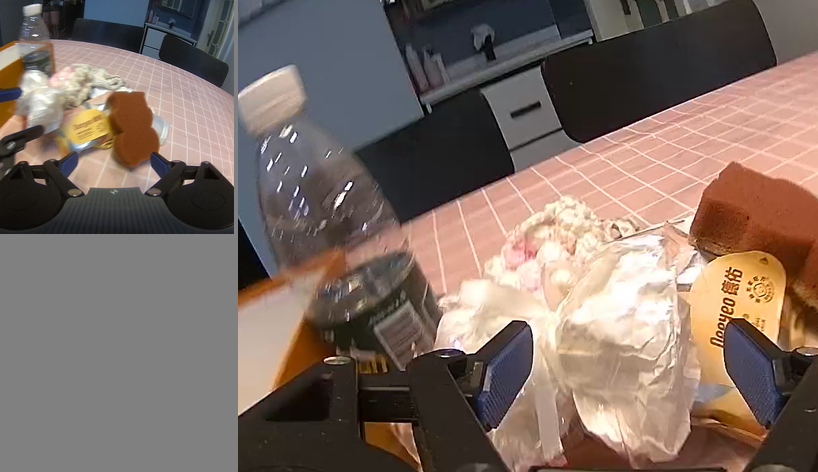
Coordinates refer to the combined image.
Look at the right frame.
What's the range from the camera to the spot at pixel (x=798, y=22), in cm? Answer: It's 89 cm away.
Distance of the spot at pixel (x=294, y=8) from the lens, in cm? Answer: About 158 cm from the camera.
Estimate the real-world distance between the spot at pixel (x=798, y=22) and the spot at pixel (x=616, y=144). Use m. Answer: About 0.59 m.
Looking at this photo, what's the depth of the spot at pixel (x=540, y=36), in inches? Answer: About 91 in from the camera.
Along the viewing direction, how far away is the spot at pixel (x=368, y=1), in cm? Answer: Close to 165 cm.
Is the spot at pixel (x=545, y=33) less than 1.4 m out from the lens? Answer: No.
